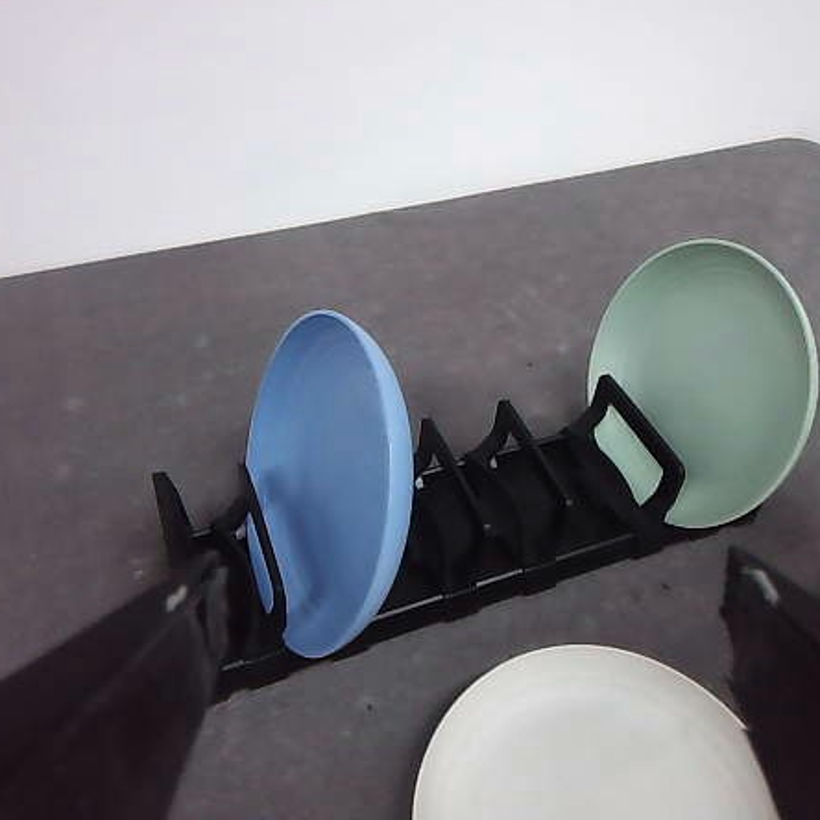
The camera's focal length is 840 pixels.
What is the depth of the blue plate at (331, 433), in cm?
51.2
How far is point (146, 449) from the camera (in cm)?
63.4
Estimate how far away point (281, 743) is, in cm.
47.9
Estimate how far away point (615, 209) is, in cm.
95.9
